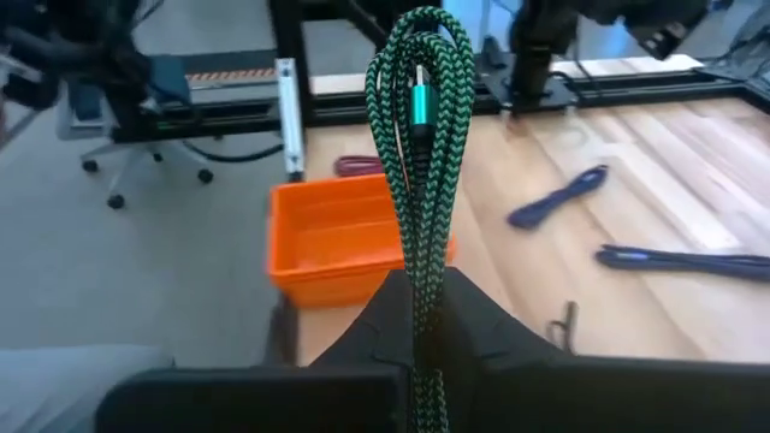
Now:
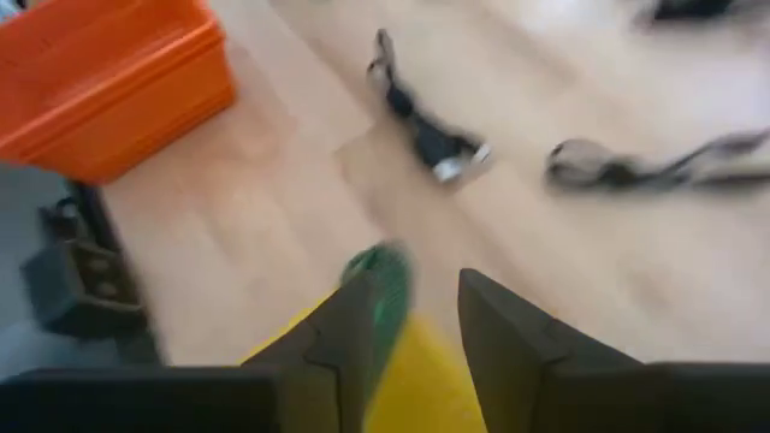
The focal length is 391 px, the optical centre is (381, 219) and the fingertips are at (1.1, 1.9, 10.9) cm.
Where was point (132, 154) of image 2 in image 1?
[334, 301]
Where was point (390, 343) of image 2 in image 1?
out of view
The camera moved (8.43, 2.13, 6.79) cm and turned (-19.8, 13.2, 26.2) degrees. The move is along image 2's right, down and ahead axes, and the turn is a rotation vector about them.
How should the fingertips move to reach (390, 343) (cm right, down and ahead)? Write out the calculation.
Same point in image 1: out of view, so can't triangulate
Depth ≈ 14.5 cm
Right of the camera = (x - centre x) * depth / focal length = (390 - 381) * 14.5 / 391 = 0.3 cm
Down from the camera = (y - centre y) * depth / focal length = (343 - 219) * 14.5 / 391 = 4.6 cm
Offset = (right, down, depth) - fingertips = (0.3, 4.6, 14.5) - (1.1, 1.9, 10.9) = (-0.8, 2.7, 3.6) cm
Would the fingertips close on that exact spot? no
